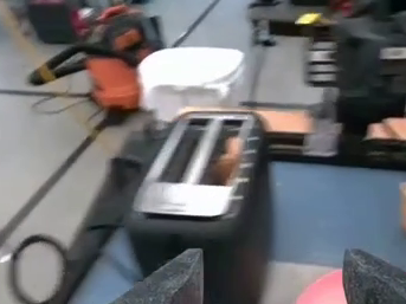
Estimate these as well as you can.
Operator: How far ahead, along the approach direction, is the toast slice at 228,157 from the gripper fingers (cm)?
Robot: The toast slice at 228,157: 32.7 centimeters.
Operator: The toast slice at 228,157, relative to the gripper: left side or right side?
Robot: Going by the photo, left.
